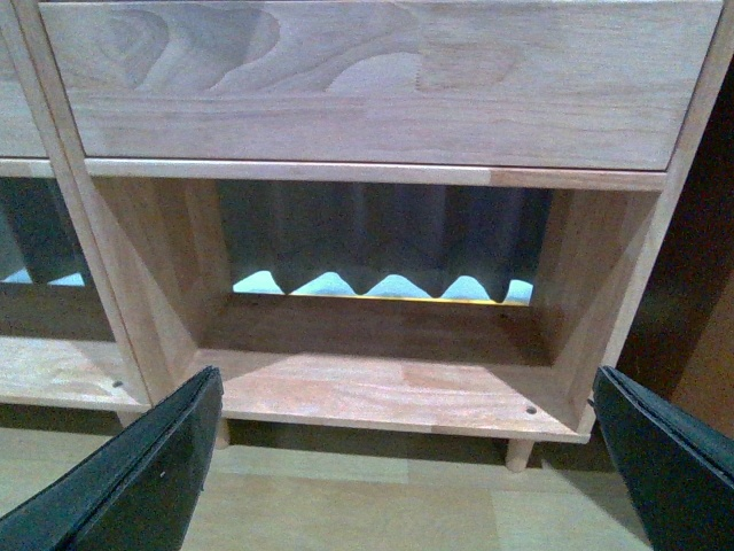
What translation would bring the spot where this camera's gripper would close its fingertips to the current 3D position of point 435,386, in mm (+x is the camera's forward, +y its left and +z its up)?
(562, -91, -131)

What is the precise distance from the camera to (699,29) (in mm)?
332

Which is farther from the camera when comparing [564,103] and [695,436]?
[564,103]

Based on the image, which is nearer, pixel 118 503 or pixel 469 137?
pixel 118 503

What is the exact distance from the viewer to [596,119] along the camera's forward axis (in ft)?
1.179

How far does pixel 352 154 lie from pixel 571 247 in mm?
343

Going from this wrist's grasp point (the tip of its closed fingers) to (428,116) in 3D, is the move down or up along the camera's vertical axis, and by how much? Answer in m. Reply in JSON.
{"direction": "up", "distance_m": 0.156}

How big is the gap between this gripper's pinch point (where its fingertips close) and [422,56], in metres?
0.319

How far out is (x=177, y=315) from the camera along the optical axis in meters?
0.622

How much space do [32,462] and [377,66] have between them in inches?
32.87

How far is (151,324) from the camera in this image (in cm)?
55.1

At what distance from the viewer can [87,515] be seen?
2.41 inches

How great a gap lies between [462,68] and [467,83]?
0.012m

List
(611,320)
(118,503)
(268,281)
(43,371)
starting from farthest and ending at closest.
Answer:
(268,281), (43,371), (611,320), (118,503)

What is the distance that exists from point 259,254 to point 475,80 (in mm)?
579

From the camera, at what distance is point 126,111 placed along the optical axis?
0.394 metres

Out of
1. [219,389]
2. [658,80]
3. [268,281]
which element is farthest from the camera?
[268,281]

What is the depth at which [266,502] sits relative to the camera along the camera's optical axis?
0.688 metres

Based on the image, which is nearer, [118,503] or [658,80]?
[118,503]

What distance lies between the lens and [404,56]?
13.85 inches

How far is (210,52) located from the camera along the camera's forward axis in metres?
0.364

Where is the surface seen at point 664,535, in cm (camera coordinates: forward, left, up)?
(8.1, -5.3, -4.6)

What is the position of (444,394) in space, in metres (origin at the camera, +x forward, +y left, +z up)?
(0.649, -0.110, -0.161)

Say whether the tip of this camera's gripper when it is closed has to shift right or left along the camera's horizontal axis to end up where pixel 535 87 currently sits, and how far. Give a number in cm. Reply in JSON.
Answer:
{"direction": "right", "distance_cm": 12.3}

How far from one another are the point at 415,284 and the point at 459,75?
52.6cm

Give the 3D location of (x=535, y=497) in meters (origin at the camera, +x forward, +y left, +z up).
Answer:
(0.686, -0.255, -0.328)

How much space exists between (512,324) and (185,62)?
24.62 inches
